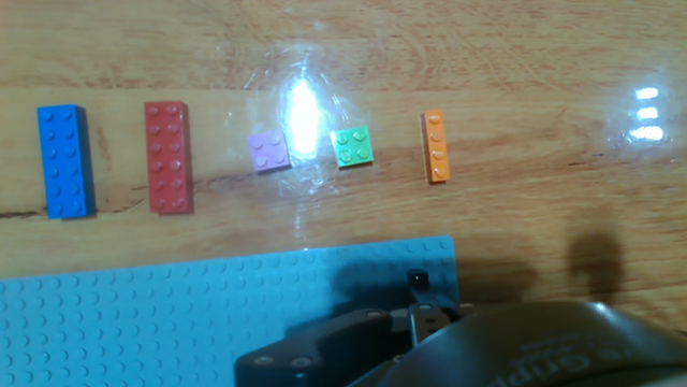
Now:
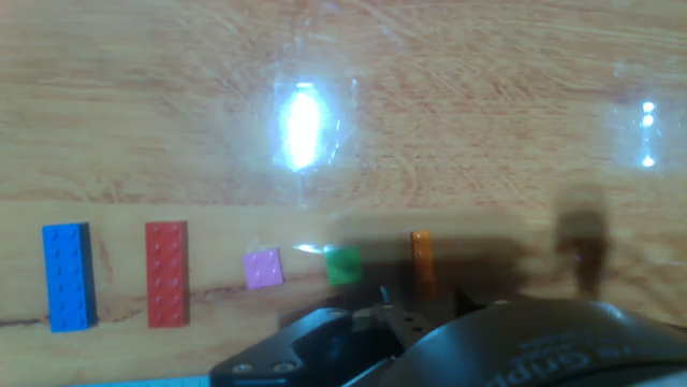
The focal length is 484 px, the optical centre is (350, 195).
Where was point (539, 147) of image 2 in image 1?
[553, 25]
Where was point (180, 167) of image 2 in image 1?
[180, 49]
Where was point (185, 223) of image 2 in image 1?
[185, 106]
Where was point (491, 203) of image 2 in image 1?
[505, 84]
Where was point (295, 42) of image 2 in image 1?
out of view
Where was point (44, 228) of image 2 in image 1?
[39, 109]
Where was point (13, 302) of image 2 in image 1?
[8, 193]
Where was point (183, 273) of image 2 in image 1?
[185, 157]
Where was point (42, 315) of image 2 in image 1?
[39, 207]
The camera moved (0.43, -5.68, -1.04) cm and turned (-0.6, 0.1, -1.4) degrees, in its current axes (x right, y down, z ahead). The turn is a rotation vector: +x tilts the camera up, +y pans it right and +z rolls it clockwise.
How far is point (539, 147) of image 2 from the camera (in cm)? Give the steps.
Same point in image 1: (553, 25)
Lens distortion: small
Without the rotation = (553, 25) rotated by (0.6, -0.1, 1.4) degrees = (557, 24)
Shift in y = 24 - 147 = -123 px
Pixels from centre = 24 - 195 = -171 px
Depth = (focal length * move down - pixels from centre * move ahead) / shift = (484 * (-5.68) - (-171) * (-1.04)) / (-123) = (-2749.12 - 177.84) / (-123) = -2926.96 / (-123) = 23.8 cm
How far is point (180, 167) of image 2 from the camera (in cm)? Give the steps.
Same point in image 1: (180, 49)
Lens distortion: small
Without the rotation = (180, 49) rotated by (0.6, -0.1, 1.4) degrees = (182, 39)
Shift in y = 39 - 167 = -128 px
Pixels from centre = 39 - 195 = -156 px
Depth = (focal length * move down - pixels from centre * move ahead) / shift = (484 * (-5.68) - (-156) * (-1.04)) / (-128) = (-2749.12 - 162.24) / (-128) = -2911.36 / (-128) = 22.7 cm
